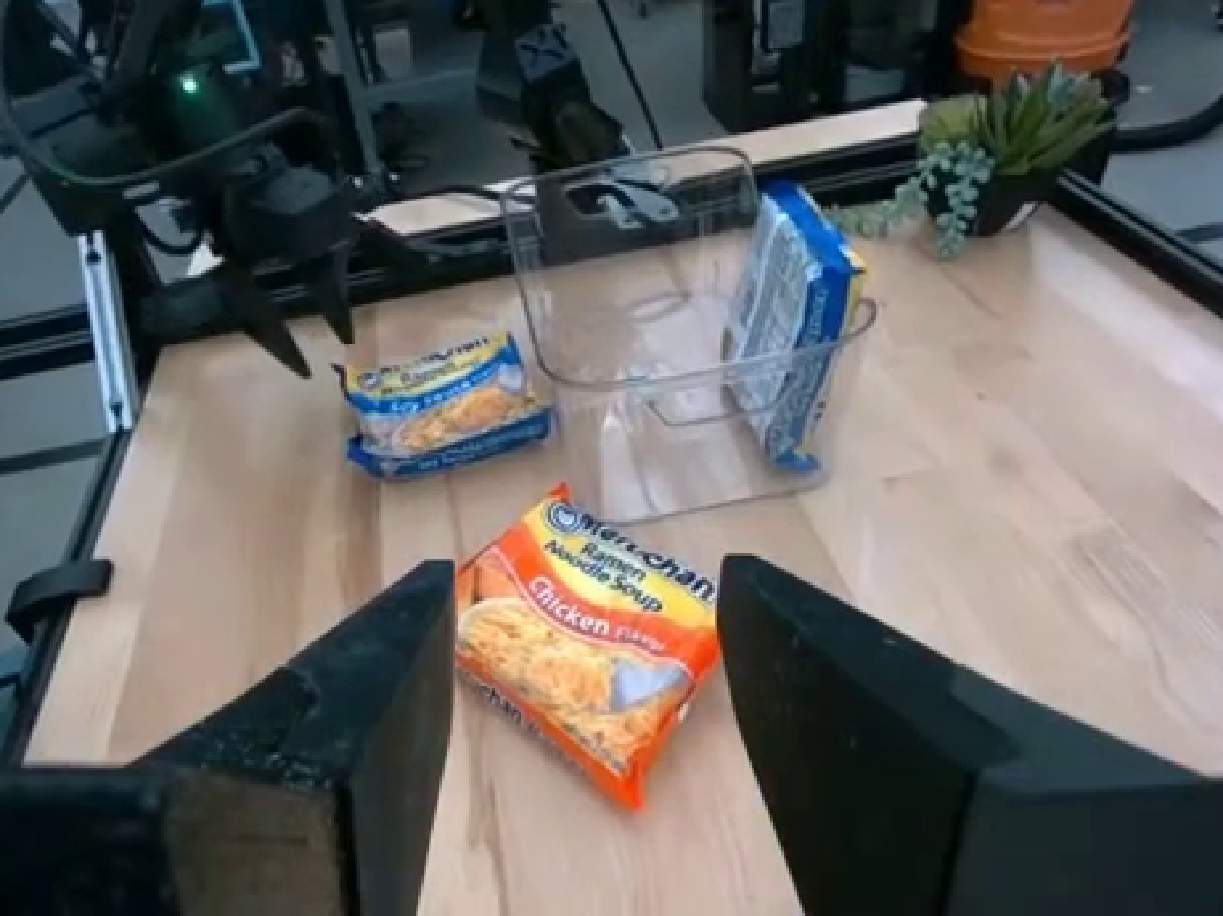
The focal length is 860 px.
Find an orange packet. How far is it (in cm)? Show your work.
Location: (591, 636)
Endpoints: (464, 566), (687, 709)
Span in the image = sqrt((687 - 464)^2 + (709 - 566)^2) = 265 px
Physical span: about 12.5 cm
Depth = focal length * physical span / span in the image = 860 * 12.5 / 265 = 40.6 cm
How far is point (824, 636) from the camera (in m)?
0.08
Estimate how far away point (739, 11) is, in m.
2.71
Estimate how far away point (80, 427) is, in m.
2.26
